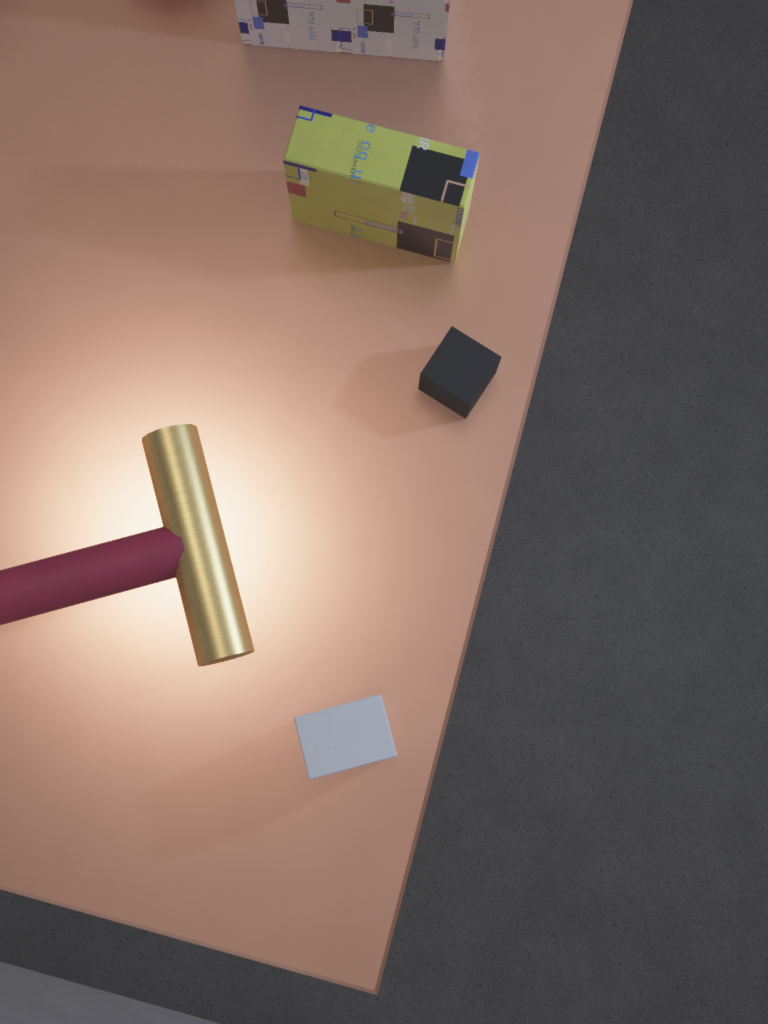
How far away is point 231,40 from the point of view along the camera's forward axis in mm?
645

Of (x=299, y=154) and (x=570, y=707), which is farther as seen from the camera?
(x=570, y=707)

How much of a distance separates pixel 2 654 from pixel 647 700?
40.06 inches

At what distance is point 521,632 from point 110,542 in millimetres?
956

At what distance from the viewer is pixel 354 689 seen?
0.59 metres

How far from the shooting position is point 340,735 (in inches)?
21.56

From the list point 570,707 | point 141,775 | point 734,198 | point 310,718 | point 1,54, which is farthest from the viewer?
point 734,198

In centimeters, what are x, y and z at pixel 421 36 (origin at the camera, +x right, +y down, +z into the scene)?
(1.9, -23.5, 62.2)

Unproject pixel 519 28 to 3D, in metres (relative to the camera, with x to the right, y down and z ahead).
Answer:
(0.070, -0.248, 0.647)

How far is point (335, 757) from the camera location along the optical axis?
54.6 centimetres

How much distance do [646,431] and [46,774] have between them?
3.533 ft

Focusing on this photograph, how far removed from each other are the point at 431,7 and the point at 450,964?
111.7 cm

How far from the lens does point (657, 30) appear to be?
5.289ft

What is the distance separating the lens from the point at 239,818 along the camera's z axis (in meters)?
0.58

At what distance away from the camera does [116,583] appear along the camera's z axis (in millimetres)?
577

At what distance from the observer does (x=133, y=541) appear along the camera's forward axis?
0.58 m

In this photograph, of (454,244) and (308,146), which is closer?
(308,146)

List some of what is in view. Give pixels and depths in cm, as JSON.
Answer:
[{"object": "cube", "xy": [458, 372], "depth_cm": 58.8}, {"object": "block", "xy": [345, 737], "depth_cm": 54.7}]
